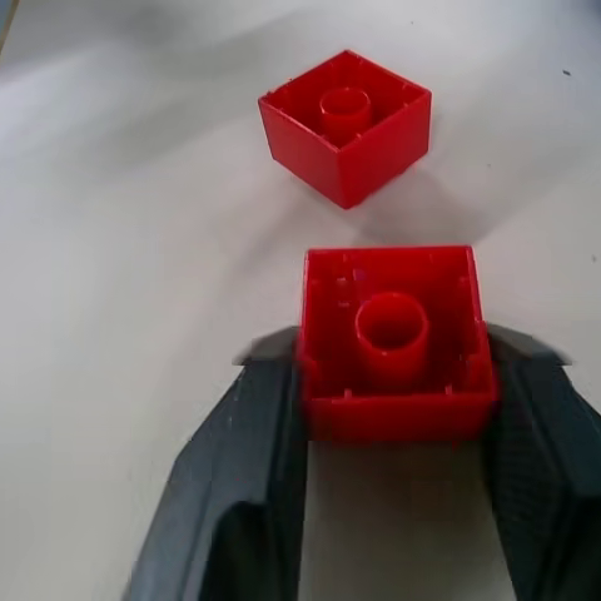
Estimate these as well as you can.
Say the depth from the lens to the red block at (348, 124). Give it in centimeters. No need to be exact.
Approximately 12 centimeters.
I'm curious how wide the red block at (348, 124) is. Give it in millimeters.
Approximately 38 millimeters.
